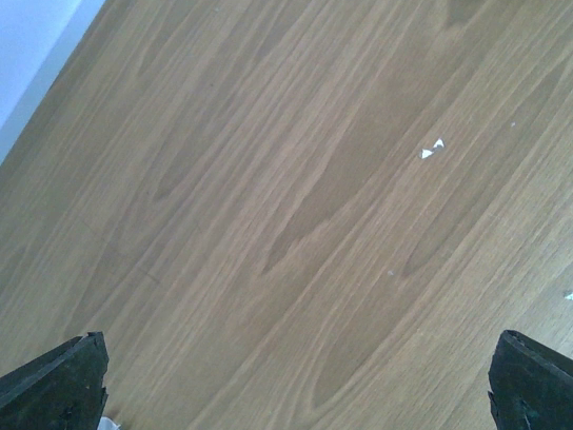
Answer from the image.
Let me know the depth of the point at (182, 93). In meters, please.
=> 0.290
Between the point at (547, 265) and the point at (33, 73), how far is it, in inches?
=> 15.3
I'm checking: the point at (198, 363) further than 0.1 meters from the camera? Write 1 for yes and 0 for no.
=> 1
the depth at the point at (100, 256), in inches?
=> 11.6
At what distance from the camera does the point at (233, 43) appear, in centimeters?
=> 28.5
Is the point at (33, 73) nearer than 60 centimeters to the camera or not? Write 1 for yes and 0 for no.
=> 1
